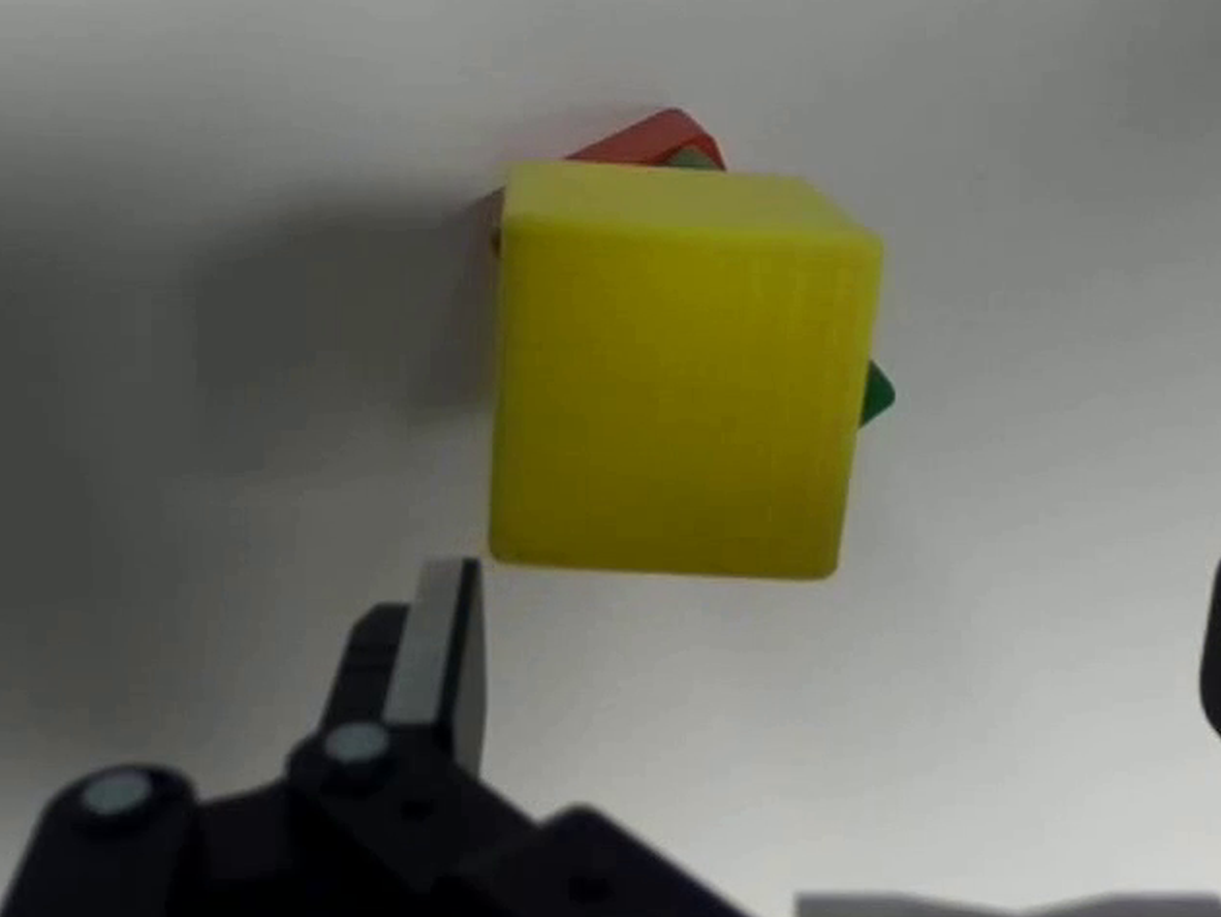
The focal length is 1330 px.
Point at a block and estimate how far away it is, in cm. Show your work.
Location: (685, 276)
Edges: (498, 360), (864, 380)
Size in pixels = √((864 - 498)² + (380 - 360)²) = 367 px
True size ≈ 4.8 cm
Distance = focal length × true size / size in pixels = 1330 × 4.8 / 367 = 17.4 cm
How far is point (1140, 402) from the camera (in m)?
0.338
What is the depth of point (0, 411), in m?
0.331
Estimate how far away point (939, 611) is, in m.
0.356
